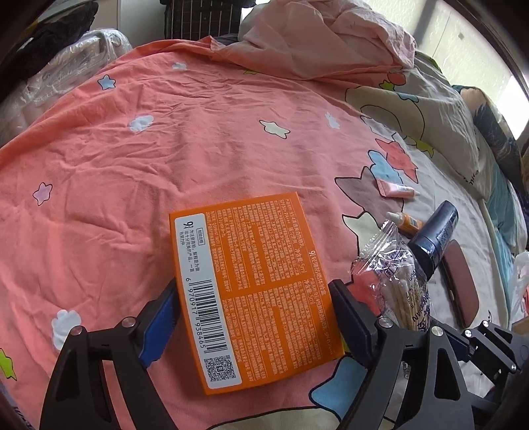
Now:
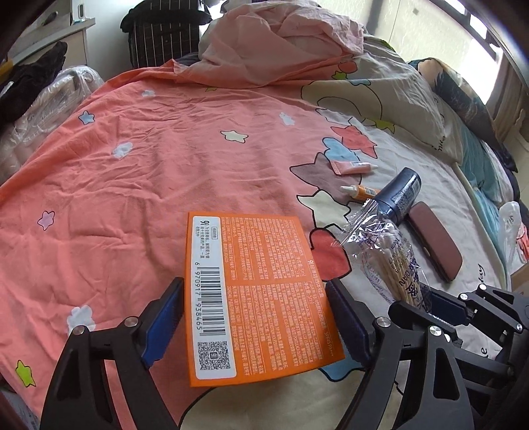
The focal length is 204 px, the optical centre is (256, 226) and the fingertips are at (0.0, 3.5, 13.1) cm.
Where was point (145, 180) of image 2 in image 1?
[163, 164]
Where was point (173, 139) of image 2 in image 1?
[202, 119]
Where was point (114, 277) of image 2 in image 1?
[111, 283]
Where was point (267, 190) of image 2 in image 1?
[311, 203]
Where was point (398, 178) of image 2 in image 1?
[440, 212]
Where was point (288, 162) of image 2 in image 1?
[333, 172]
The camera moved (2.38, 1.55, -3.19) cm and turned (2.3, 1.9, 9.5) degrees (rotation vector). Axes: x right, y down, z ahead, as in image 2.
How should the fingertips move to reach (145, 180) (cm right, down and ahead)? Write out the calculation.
Match in image 1: (163, 164)
Lens distortion: too large to triangulate
Depth by eye ≈ 18.2 cm
Right of the camera ≈ -11.3 cm
Down from the camera ≈ -4.7 cm
Offset = (right, down, depth) - fingertips = (-11.3, -4.7, 18.2) - (0.0, 3.5, 13.1) = (-11.3, -8.2, 5.1) cm
If I closed now, would that point be between the fingertips? no
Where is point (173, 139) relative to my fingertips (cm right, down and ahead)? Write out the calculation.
Match in image 1: (202, 119)
Lens distortion: too large to triangulate
Depth by eye ≈ 22.2 cm
Right of the camera ≈ -10.4 cm
Down from the camera ≈ -10.9 cm
Offset = (right, down, depth) - fingertips = (-10.4, -10.9, 22.2) - (0.0, 3.5, 13.1) = (-10.4, -14.4, 9.1) cm
If I closed now, would that point be between the fingertips? no
